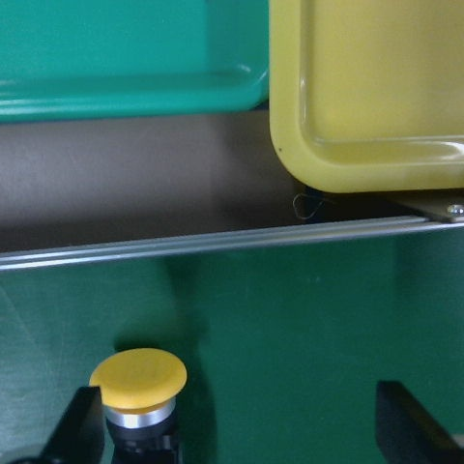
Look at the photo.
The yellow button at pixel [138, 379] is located 5.1 cm from the end effector's fingertips.
